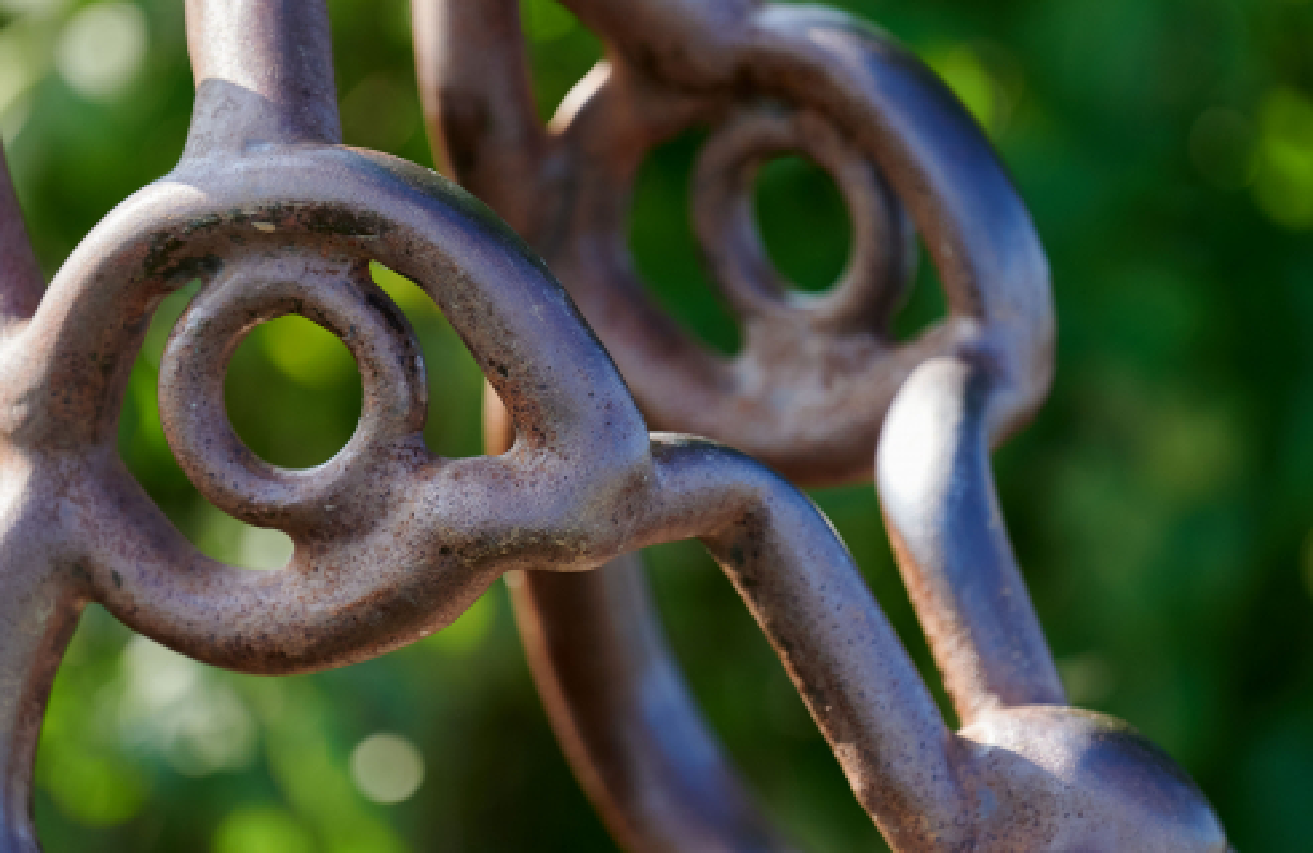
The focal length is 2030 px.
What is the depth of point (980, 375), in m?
0.440
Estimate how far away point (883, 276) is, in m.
0.471
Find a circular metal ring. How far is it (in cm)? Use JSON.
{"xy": [217, 346], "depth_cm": 34.6}
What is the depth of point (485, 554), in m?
0.341
